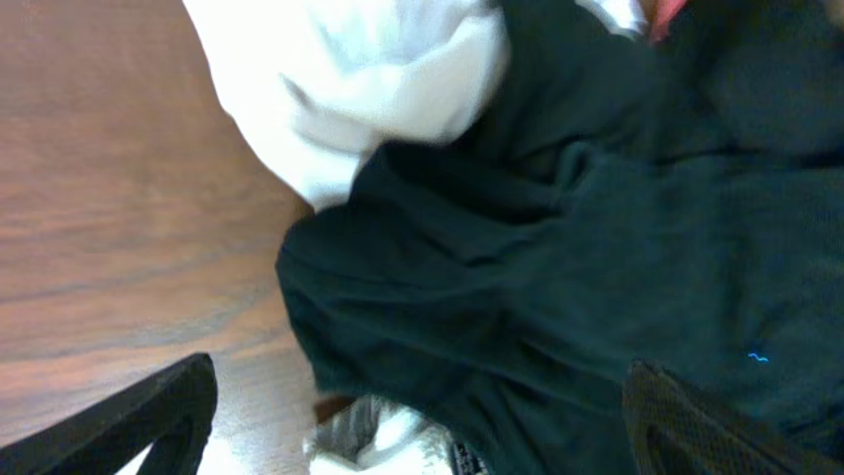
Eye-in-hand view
Q: How far is it, along the gripper's heading, from the fingertips to the black garment at <572, 244>, in cm? Answer in a sentence.
A: In the gripper's forward direction, the gap from the tips to the black garment at <572, 244> measures 12.3 cm.
Q: What's the horizontal offset of the black garment at <572, 244> from the tool tip in this view, in cm? Answer in a sentence.
A: Measured sideways from the fingers, the position of the black garment at <572, 244> is 7.7 cm to the right.
